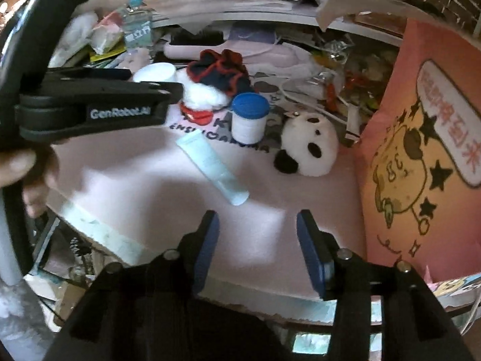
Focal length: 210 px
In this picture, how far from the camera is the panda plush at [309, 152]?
Around 15.1 centimetres.
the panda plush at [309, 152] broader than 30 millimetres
Yes.
